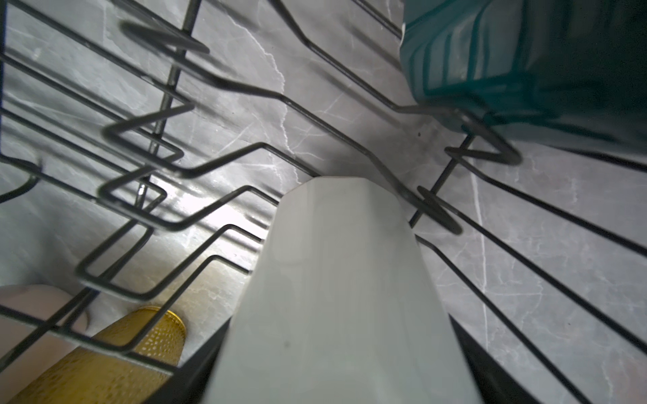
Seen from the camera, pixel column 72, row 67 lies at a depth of thirteen centimetres.
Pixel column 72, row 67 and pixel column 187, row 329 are nineteen centimetres apart.
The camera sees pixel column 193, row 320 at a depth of nineteen centimetres.
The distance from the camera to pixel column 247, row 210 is sixteen centimetres.
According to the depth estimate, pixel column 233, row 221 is sixteen centimetres from the camera.
